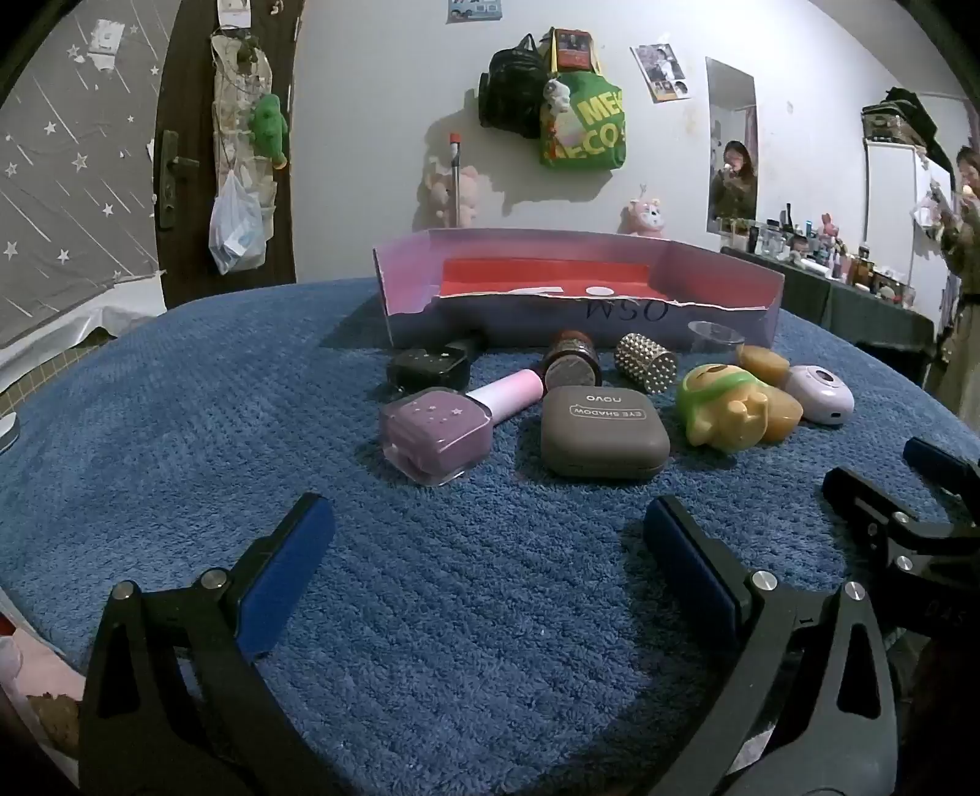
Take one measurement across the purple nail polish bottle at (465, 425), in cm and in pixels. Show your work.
True span ~ 2.9 cm
Edges: (452, 391), (479, 461)
Span in pixels = sqrt((479 - 452)**2 + (461 - 391)**2) = 75 px
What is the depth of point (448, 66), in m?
1.035
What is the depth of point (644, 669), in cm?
6.6
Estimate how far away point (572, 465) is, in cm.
12.7
